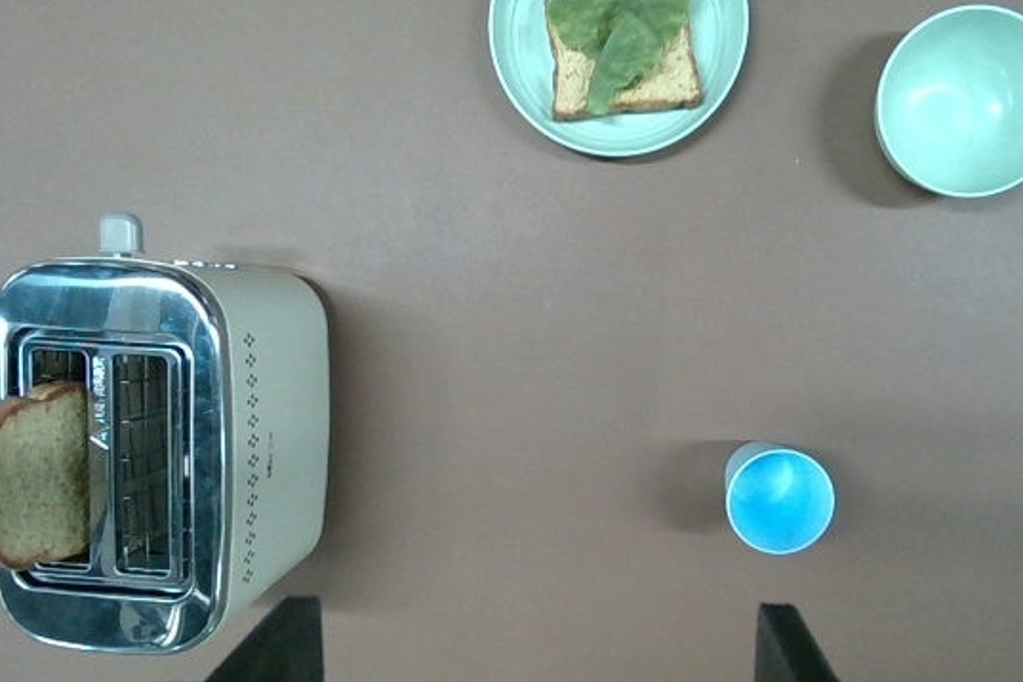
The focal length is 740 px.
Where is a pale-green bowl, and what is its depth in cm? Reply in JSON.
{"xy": [972, 90], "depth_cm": 56.5}
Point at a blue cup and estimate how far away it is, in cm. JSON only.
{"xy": [778, 490], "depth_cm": 59.1}
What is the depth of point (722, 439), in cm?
61.4
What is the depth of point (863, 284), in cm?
59.6
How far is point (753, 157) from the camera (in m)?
0.59
